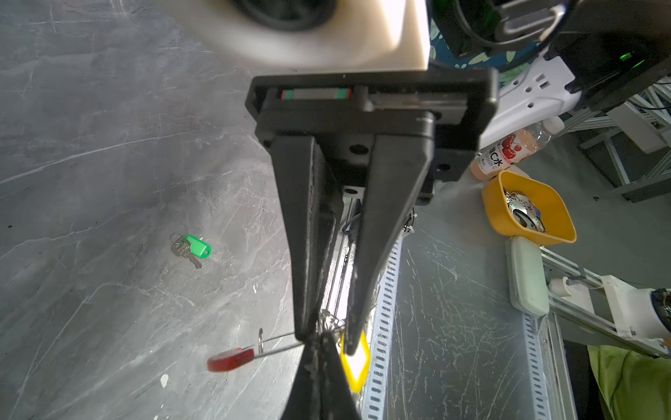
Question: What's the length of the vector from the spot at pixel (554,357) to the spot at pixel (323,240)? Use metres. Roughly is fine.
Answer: Around 0.73 m.

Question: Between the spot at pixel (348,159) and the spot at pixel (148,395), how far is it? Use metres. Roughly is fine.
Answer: Around 0.37 m.

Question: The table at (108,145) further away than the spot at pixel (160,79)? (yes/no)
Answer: No.

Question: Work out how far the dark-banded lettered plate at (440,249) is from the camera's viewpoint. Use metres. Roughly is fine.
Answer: This image doesn't seem to have a dark-banded lettered plate in it.

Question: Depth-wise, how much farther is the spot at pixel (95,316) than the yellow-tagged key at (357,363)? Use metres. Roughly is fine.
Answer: Around 0.10 m.

